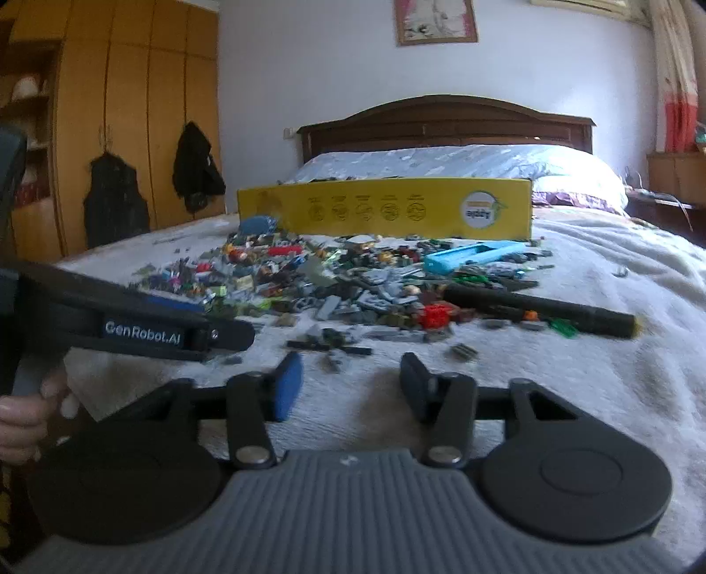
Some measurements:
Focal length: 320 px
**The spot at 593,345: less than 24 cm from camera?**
yes

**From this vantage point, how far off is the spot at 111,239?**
180.5 cm

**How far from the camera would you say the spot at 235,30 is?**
233.8 cm

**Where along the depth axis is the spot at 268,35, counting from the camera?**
225.2 cm

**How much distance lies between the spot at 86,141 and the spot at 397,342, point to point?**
244.9 cm

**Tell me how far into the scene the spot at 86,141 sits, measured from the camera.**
153.6 cm

